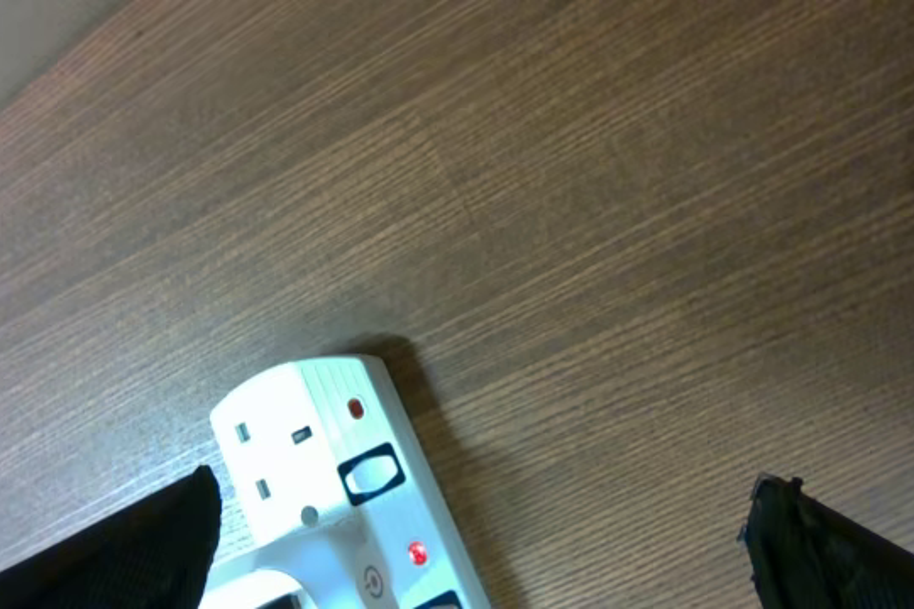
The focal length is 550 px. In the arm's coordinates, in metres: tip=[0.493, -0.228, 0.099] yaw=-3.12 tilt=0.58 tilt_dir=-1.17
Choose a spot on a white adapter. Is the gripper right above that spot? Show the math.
White adapter: at (357, 540)
Spot straight below the gripper: (556, 429)
Offset right in the image ≈ -0.057 m
Offset up in the image ≈ -0.031 m
Image right, in the arm's axes = (cos(yaw), sin(yaw)) = (cos(-3.12), sin(-3.12)) = (-1.000, -0.022)
Image up, in the arm's axes = (-sin(yaw), cos(yaw)) = (0.022, -1.000)
Move = offset right × image right + offset up × image up = -0.057 × (-1.000, -0.022) + (-0.031) × (0.022, -1.000) = (0.056, 0.032) m
Goal = tip + move = (0.493, -0.228) + (0.056, 0.032) = (0.549, -0.196) m
Distance to move = √(0.056² + 0.032²) = 0.064 m
Lined up (within 0.02 m)? 0.064 ≥ 0.02, so no
